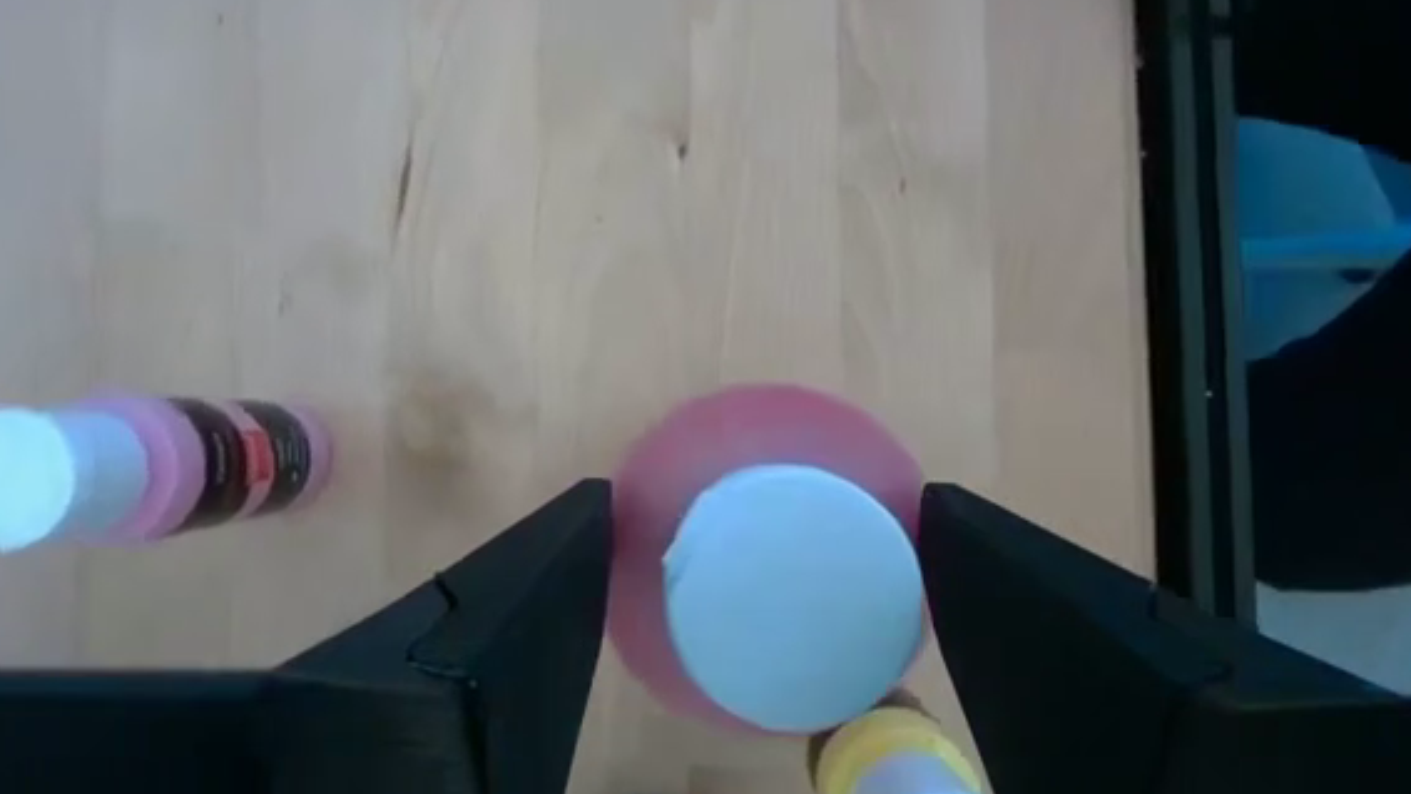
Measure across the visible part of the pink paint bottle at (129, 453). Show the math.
True size ≈ 3.1 cm
Edge pixels: (126, 398), (135, 542)
Apparent size = √((135 - 126)² + (542 - 398)²) = 144 px
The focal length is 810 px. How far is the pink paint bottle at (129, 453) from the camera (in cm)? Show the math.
Distance = focal length · true size / apparent size = 810 · 3.1 / 144 = 17.4 cm
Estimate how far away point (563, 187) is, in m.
0.253
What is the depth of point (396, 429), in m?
0.249
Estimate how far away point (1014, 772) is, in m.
0.081
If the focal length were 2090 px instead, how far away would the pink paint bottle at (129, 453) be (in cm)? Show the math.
Distance = focal length · true size / apparent size = 2090 · 3.1 / 144 = 45.0 cm
